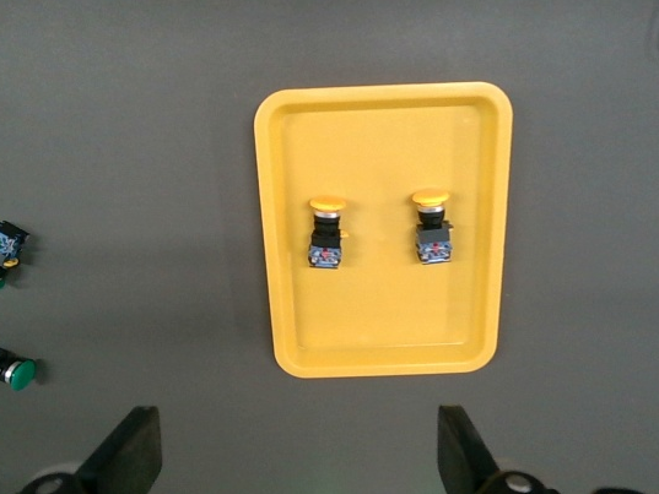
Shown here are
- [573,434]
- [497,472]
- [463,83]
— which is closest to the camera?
[497,472]

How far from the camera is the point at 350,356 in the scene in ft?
1.94

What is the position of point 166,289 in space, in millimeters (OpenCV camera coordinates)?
(-201, 53, 579)

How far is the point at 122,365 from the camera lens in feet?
2.00

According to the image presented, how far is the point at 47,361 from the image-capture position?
0.61 meters

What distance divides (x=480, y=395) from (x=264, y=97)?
45.8 cm

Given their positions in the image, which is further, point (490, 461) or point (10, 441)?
point (10, 441)

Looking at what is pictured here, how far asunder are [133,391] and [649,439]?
696 mm

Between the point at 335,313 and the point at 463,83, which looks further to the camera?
the point at 335,313

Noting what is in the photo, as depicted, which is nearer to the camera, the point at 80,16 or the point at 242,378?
the point at 80,16

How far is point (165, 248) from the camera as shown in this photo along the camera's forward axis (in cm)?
56.4

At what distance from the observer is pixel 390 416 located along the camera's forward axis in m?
0.63

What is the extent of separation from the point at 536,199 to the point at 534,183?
0.062ft

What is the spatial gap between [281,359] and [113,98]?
35.4 cm

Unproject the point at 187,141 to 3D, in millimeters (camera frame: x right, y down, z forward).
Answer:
(-159, -117, 528)

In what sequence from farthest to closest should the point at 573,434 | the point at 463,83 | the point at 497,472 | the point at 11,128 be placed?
1. the point at 573,434
2. the point at 11,128
3. the point at 463,83
4. the point at 497,472

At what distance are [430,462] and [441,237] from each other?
33.4 centimetres

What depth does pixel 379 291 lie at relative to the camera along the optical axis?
1.891ft

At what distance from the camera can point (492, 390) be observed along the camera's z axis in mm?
617

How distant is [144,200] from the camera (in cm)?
54.7

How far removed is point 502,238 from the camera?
0.53 metres

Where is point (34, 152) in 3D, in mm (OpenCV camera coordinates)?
(-335, -108, 532)

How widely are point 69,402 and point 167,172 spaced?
35.1cm
